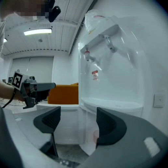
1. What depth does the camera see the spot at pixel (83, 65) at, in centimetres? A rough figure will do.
29 centimetres
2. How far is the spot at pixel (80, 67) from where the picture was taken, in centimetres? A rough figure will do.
29 centimetres
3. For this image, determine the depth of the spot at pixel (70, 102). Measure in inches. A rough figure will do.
23 inches
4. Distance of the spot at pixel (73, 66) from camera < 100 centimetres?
No
